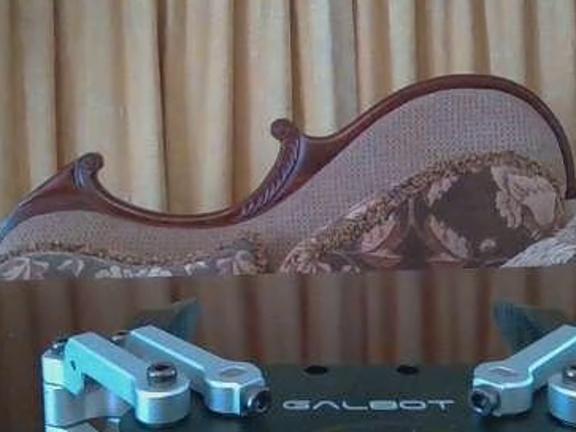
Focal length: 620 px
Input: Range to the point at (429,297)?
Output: 47 centimetres
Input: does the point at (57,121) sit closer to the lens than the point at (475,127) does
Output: No
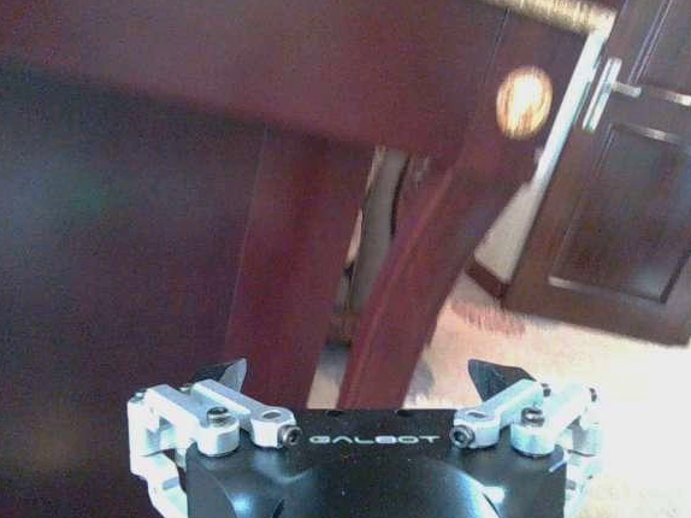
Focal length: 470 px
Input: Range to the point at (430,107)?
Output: 33 centimetres
